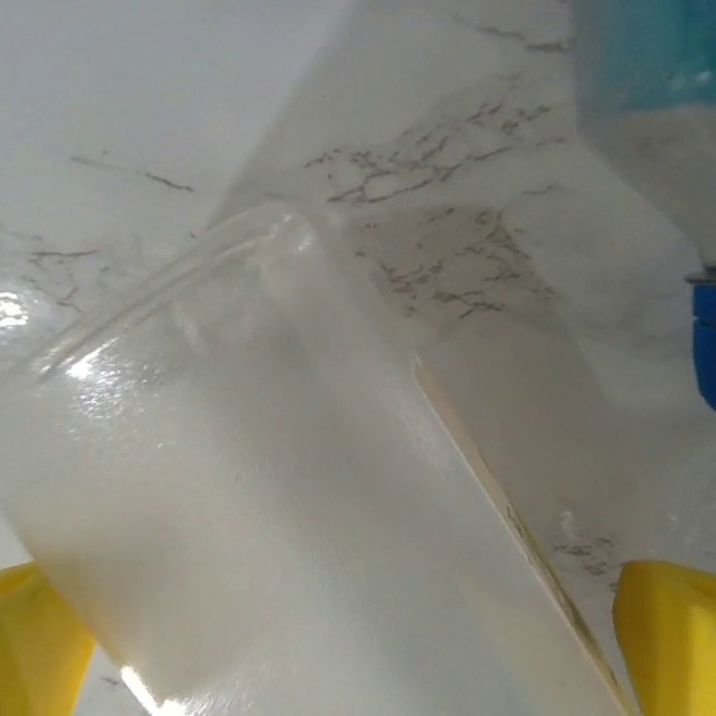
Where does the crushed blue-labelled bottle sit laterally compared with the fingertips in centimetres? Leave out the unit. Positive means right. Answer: 6.6
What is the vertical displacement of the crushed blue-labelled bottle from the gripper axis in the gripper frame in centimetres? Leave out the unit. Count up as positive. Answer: 7.2
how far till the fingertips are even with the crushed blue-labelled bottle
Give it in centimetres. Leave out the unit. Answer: 5.3
